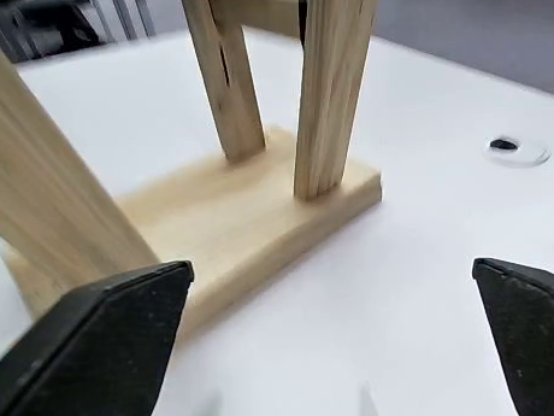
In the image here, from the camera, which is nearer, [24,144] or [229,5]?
[24,144]

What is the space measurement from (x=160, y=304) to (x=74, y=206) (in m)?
0.11

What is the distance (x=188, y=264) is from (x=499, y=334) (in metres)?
0.08

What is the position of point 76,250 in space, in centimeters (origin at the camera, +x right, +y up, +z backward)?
(-9.6, -2.1, -18.9)

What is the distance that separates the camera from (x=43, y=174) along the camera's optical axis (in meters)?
0.16

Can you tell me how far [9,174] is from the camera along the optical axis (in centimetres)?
15.5

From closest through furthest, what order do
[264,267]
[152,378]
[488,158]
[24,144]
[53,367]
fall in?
[53,367], [152,378], [24,144], [264,267], [488,158]

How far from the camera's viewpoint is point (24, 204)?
6.49 inches

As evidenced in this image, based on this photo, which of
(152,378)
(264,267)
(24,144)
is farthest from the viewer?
(264,267)

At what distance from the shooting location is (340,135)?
0.860ft

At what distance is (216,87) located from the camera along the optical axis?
31.0 cm

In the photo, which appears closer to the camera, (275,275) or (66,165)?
(66,165)

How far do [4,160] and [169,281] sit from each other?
100 millimetres

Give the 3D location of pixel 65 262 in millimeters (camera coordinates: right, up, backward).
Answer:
(-101, -27, -189)

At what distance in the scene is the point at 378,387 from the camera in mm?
188

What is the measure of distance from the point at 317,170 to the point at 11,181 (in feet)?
0.57

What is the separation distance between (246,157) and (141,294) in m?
0.28

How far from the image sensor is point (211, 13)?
0.28m

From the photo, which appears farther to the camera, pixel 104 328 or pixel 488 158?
pixel 488 158

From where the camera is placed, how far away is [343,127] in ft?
0.85

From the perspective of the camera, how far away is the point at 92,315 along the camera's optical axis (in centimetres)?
6.6

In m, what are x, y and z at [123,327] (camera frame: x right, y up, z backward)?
(-0.030, -0.023, -0.073)

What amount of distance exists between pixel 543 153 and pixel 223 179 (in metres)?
0.31
